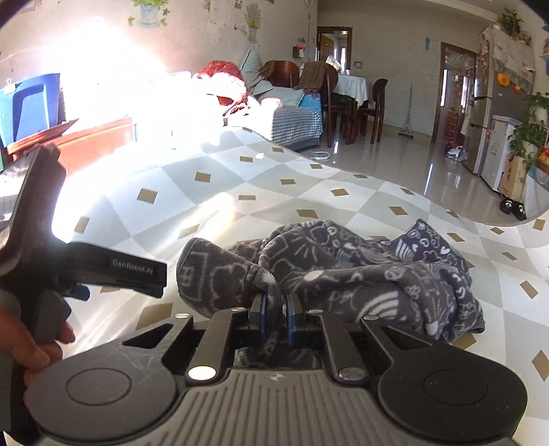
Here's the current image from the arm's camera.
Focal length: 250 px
Which one's further back, the point at x=258, y=110 or the point at x=158, y=288? Tell me briefly.
the point at x=258, y=110
From the camera's point of view, how much farther is the point at x=441, y=150 than the point at x=184, y=410? Tell me briefly.
Looks like 307.2 centimeters.
which one is more distant the point at x=391, y=82 or the point at x=294, y=171
Answer in a sentence.
The point at x=391, y=82 is further.
